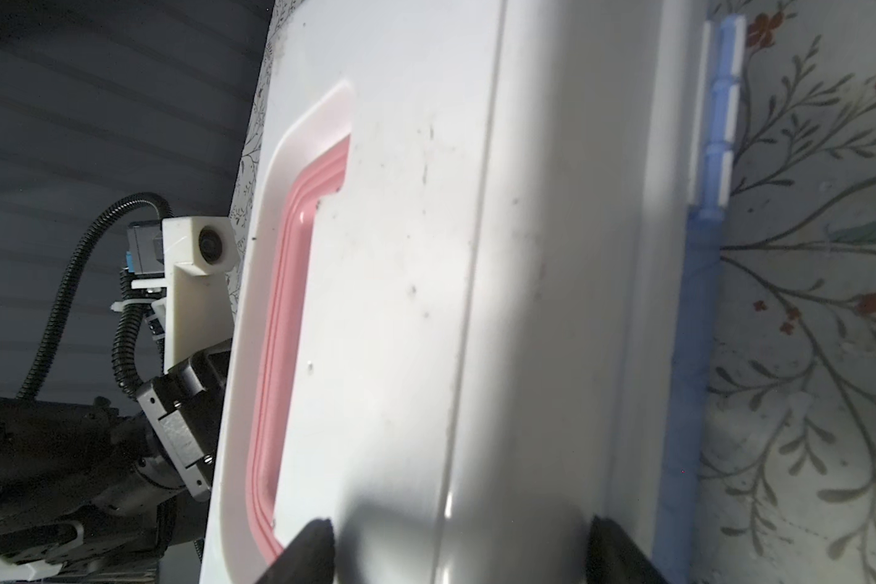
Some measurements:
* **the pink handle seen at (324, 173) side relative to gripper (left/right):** Left
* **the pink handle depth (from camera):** 126 millimetres
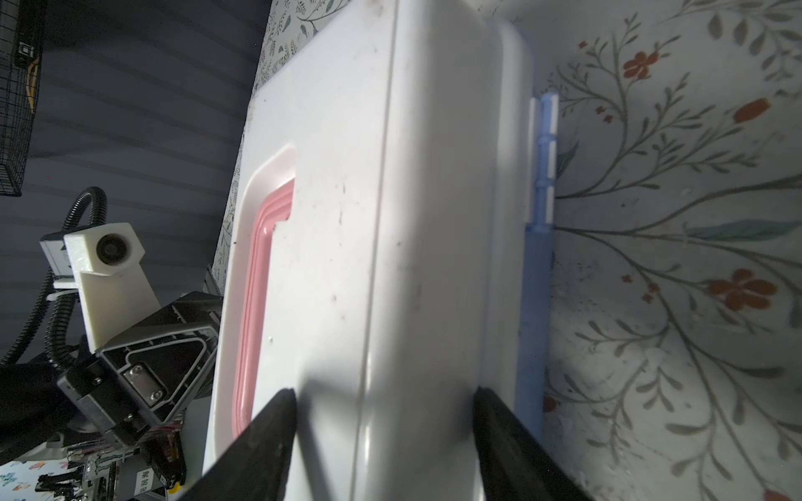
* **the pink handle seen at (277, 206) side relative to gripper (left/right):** Left
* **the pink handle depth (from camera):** 130 millimetres
